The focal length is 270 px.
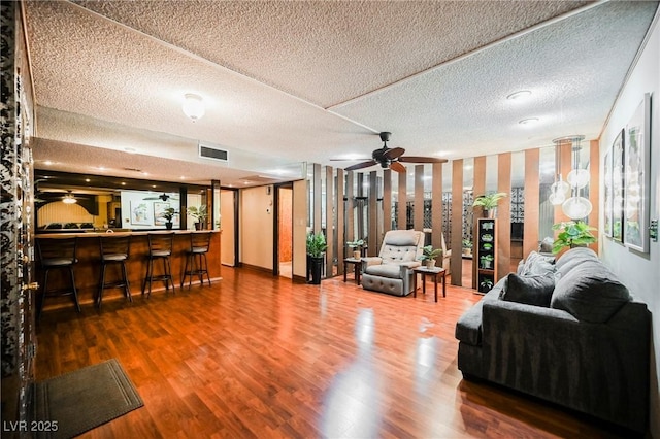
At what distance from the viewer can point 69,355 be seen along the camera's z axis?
8.77 feet

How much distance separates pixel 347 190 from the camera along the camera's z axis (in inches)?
269

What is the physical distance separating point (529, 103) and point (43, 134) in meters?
5.23

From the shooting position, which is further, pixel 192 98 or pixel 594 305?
pixel 192 98

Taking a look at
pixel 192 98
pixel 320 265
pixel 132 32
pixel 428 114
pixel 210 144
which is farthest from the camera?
pixel 320 265

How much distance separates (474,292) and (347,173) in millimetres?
3770

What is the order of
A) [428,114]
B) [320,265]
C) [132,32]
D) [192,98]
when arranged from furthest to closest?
[320,265]
[428,114]
[192,98]
[132,32]

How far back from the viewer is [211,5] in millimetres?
1574

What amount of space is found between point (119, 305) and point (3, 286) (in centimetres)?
354

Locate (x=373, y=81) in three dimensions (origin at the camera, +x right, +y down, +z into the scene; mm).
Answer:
(387, -1216, 2428)

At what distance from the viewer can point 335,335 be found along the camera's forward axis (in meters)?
3.15

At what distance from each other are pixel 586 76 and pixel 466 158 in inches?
125

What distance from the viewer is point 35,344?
272 cm

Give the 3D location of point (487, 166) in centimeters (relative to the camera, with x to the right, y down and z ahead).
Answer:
(336, -113, 587)

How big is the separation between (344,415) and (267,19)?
2600 millimetres

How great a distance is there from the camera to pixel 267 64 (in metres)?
2.16

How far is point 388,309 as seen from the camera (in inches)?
159

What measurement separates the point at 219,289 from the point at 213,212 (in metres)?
1.69

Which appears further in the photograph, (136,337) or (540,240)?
(540,240)

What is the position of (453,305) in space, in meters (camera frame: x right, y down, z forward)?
(1.90, 1.33, 4.23)

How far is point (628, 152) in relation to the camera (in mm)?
2201

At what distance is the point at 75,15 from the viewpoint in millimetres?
1653

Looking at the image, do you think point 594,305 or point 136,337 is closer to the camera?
point 594,305
